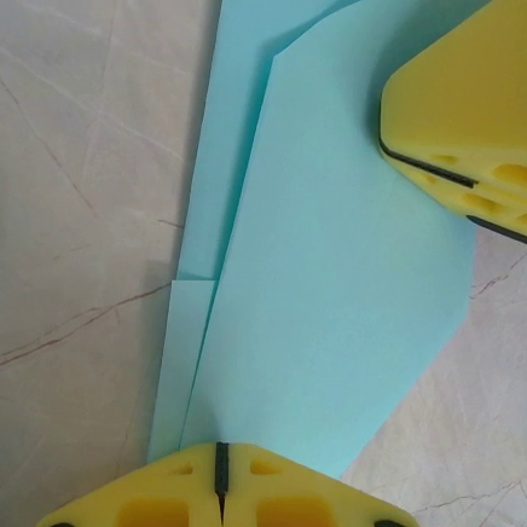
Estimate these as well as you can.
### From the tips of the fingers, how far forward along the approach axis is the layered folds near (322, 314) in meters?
0.023 m.

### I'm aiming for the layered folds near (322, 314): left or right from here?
Right.

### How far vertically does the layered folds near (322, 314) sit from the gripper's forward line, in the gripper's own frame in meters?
Up by 0.022 m.

